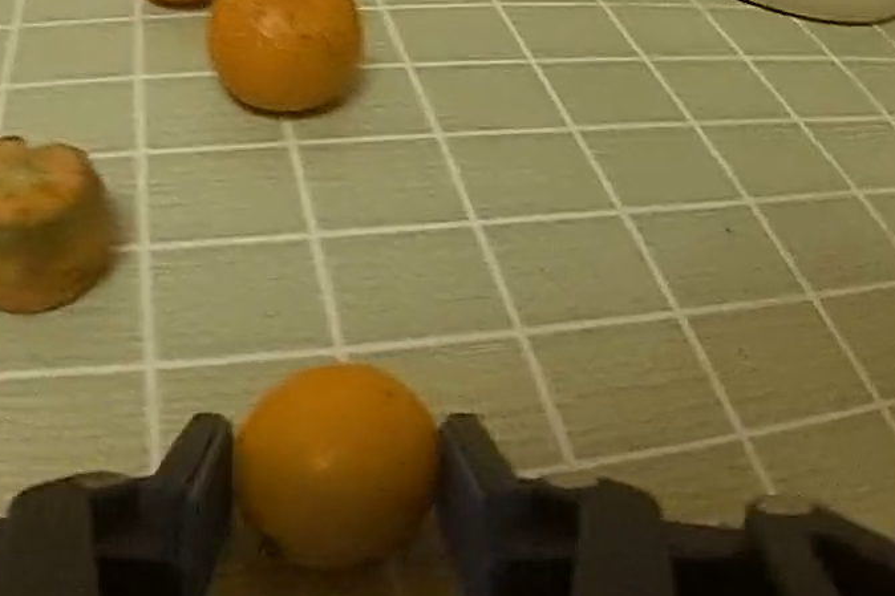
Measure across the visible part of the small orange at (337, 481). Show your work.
Physical size ≈ 3.1 cm
Endpoints: (337, 363), (337, 570)
Apparent size = 570 − 363 = 207 px
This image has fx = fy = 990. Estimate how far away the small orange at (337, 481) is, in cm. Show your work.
Distance from the camera = focal length × physical size / apparent size = 990 × 3.1 / 207 = 14.8 cm
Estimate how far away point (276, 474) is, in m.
0.137
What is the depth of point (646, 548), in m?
0.088
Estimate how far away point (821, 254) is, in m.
0.229
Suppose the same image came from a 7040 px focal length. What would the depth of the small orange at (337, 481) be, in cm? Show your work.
Distance from the camera = focal length × physical size / apparent size = 7040 × 3.1 / 207 = 105.4 cm
